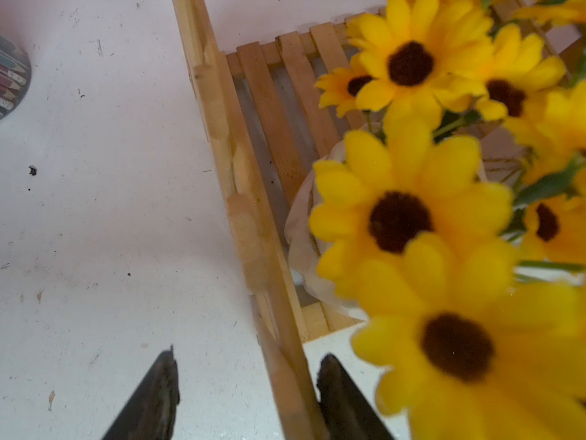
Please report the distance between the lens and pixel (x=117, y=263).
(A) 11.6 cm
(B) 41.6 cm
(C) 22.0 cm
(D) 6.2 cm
(C) 22.0 cm
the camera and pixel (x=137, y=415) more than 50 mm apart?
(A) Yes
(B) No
(A) Yes
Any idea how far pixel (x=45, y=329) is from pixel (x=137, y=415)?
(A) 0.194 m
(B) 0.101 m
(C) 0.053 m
(A) 0.194 m
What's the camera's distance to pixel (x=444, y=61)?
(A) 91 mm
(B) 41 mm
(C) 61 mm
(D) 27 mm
(A) 91 mm
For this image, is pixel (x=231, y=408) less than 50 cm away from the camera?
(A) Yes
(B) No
(A) Yes
